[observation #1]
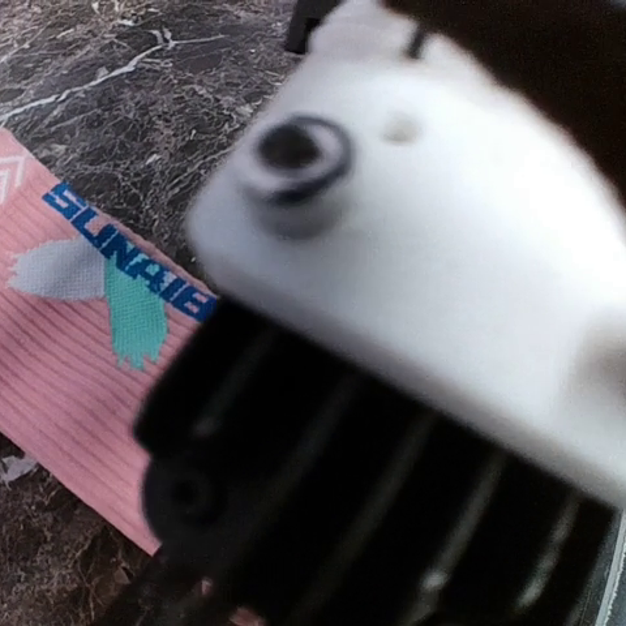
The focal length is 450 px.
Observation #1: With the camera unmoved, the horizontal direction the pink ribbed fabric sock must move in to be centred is right.
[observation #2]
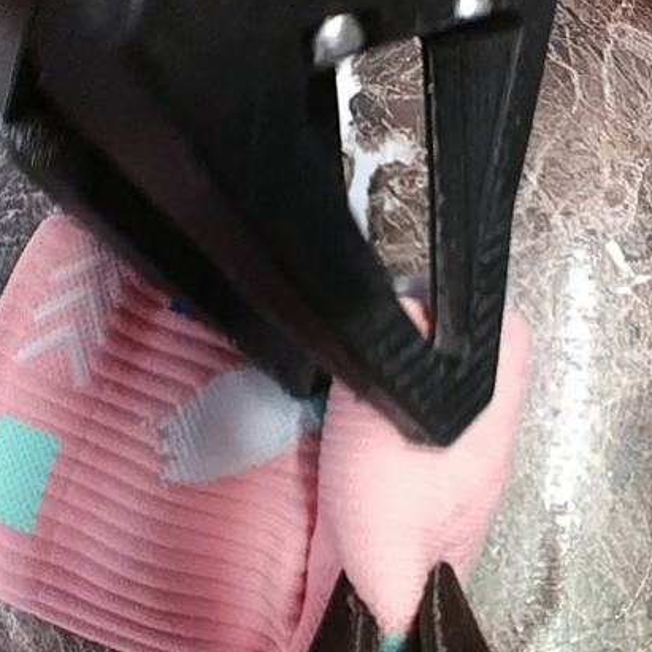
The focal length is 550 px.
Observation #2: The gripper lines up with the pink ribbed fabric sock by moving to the left.
